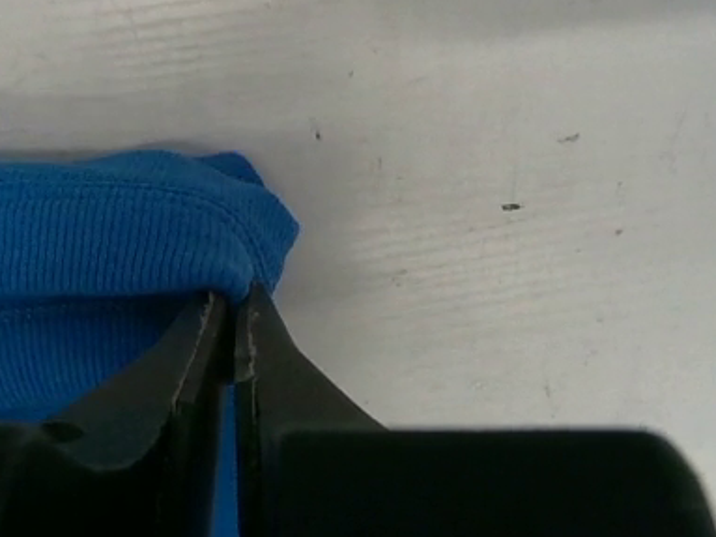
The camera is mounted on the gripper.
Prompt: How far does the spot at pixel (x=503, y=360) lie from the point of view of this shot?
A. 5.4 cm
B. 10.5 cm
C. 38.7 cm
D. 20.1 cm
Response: D

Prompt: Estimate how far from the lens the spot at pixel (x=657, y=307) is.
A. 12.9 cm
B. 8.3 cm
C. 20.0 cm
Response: C

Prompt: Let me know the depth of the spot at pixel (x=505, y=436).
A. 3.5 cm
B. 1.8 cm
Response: A

